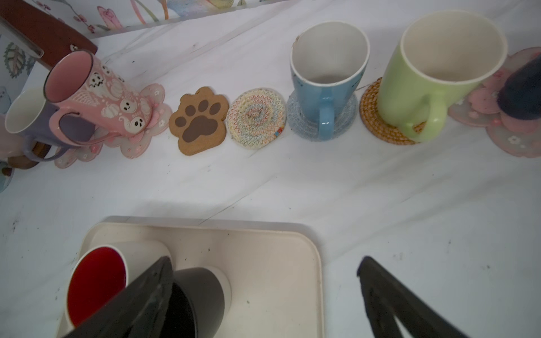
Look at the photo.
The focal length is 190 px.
What planar nudge makes the fingers point straight at the black cup at 201,292? Roughly is fine. Answer in a sentence. Answer: Move 2 inches to the left and 4 inches down to align with the black cup at 201,292.
Distance the end effector must still advance to draw even with the black cup at 201,292? Roughly is fine. Tell me briefly. Answer: Around 2 inches to go.
